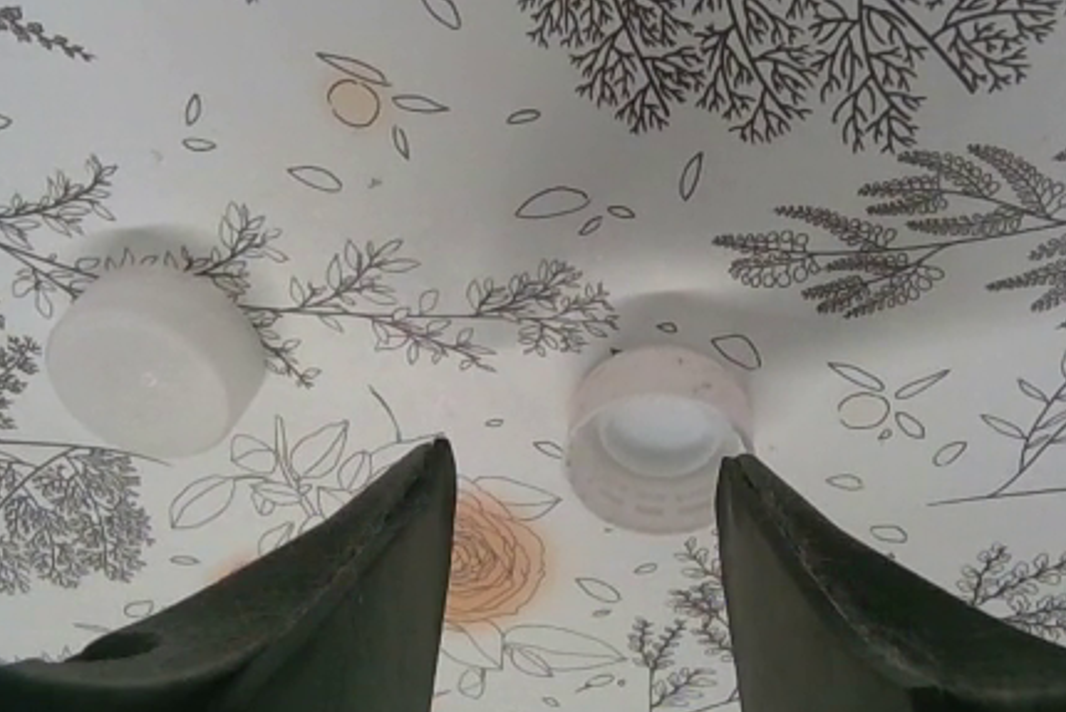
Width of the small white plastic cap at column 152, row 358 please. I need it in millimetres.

31

